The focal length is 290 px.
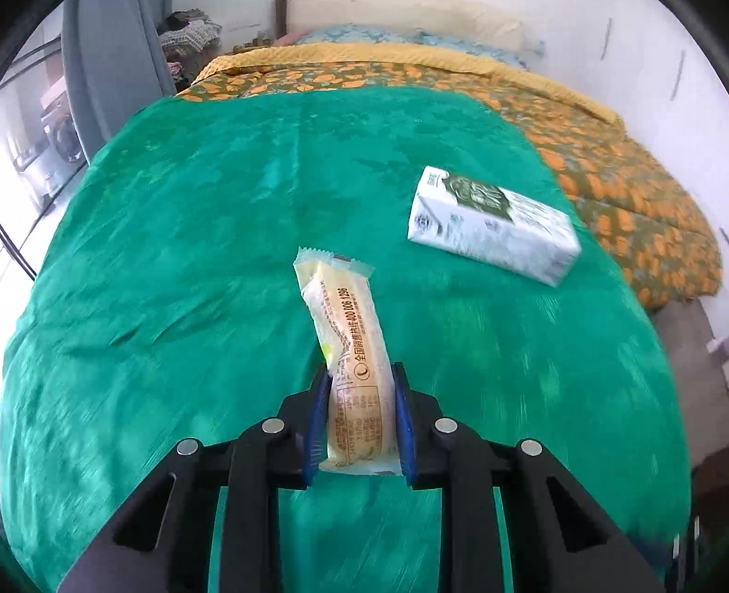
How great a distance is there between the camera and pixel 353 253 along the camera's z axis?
18.3 cm

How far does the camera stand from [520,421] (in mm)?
125

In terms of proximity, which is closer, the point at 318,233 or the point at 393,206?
the point at 318,233

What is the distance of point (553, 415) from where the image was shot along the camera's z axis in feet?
0.41

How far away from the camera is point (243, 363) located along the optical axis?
137mm

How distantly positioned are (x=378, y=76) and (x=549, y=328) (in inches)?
23.61

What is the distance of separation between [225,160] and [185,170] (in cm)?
5.2

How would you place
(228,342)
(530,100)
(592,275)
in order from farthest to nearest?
(530,100) > (592,275) > (228,342)

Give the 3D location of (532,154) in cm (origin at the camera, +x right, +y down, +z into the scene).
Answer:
(22.2, -18.9, 29.4)

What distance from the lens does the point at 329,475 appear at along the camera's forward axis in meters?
0.11

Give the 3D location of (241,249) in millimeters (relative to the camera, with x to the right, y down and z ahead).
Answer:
(-85, -33, 182)

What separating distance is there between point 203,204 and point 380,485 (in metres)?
0.25

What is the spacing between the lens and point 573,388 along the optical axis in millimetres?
135

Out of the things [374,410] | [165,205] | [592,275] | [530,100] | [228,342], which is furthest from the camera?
[530,100]

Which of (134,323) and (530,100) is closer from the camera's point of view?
(134,323)

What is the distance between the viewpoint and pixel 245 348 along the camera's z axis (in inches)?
5.60

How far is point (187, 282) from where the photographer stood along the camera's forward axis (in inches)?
6.48

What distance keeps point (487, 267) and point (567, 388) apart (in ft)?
0.32

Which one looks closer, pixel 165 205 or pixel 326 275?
pixel 326 275

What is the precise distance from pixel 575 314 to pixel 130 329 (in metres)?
0.31

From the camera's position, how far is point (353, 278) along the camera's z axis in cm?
12.4

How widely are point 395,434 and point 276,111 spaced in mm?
416

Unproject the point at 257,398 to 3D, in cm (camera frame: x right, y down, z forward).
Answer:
(-5.3, 5.1, 12.8)
